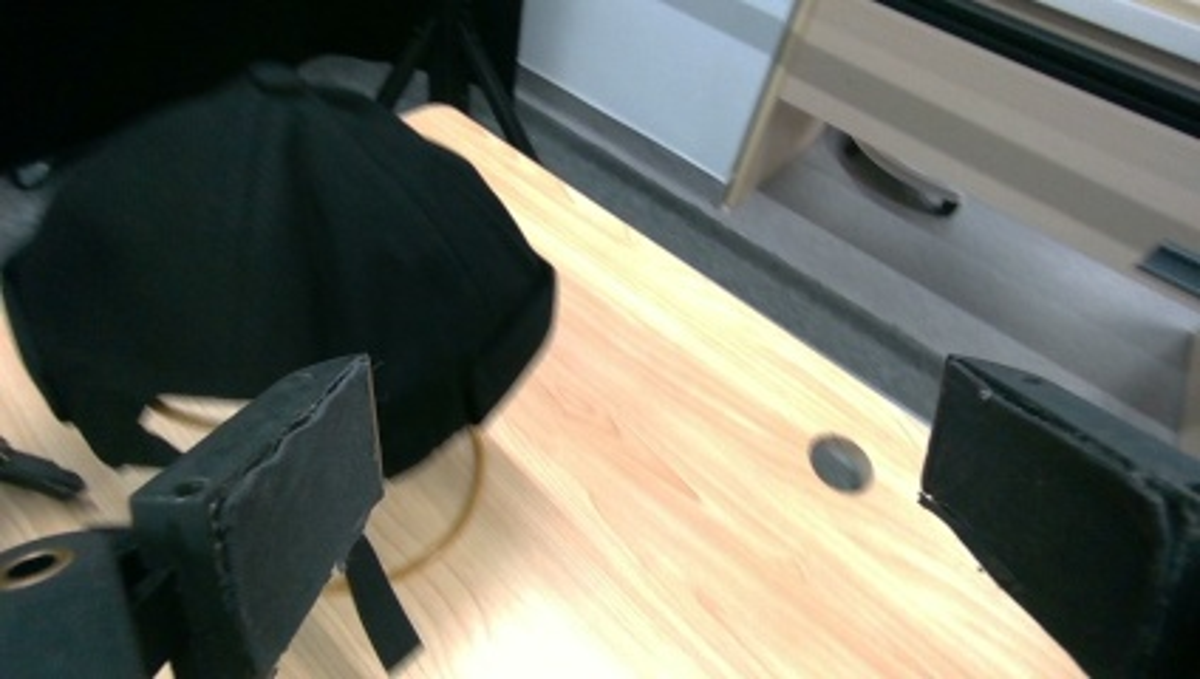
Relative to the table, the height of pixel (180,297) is 0.223 m.
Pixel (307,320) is 0.216 m above the table.
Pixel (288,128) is 0.256 m above the table.
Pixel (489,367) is 0.176 m above the table.
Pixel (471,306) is 0.201 m above the table.
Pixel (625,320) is 0.000 m above the table.
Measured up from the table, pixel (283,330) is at 0.216 m.
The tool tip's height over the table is 0.291 m.
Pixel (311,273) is 0.227 m above the table.
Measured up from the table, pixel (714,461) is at 0.000 m.
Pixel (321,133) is 0.253 m above the table.
